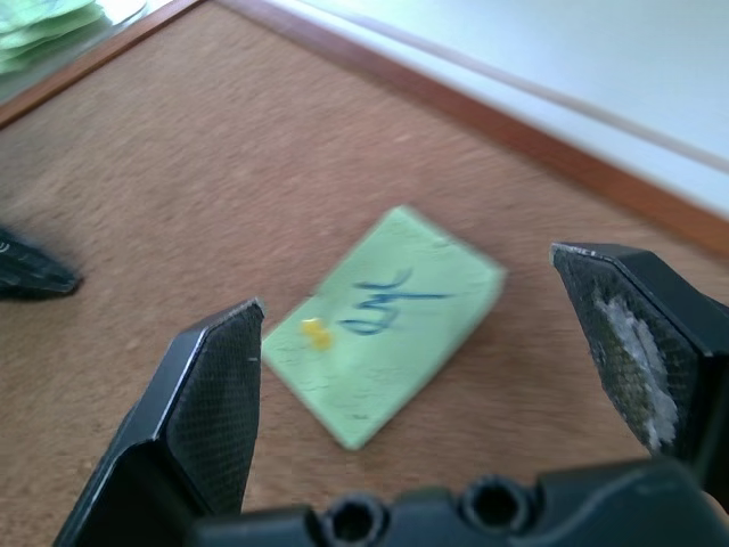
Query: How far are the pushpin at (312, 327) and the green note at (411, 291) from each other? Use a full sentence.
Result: The green note at (411, 291) lies at a distance from the pushpin at (312, 327) of about 38 millimeters.
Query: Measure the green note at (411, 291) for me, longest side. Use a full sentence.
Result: Judging from the image, the green note at (411, 291) is about 82 millimeters long.
